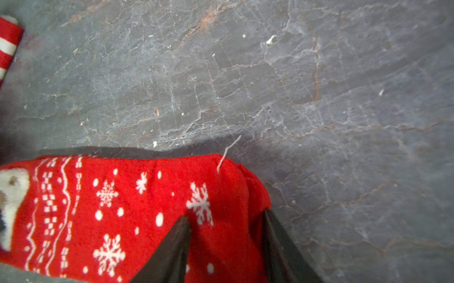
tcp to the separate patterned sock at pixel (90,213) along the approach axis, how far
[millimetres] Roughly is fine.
18 mm
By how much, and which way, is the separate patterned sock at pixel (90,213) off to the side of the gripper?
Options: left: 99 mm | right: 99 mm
left: 99 mm
